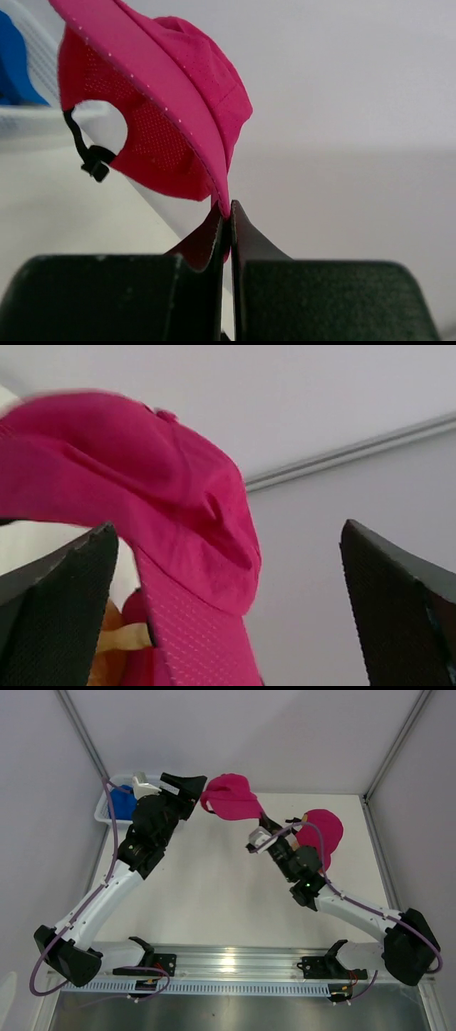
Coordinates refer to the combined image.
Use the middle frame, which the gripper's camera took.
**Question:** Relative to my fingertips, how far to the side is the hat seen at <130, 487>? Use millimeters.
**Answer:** Estimate: 47 mm to the left.

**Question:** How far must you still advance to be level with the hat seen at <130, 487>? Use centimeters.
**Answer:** Close to 4.7 cm.

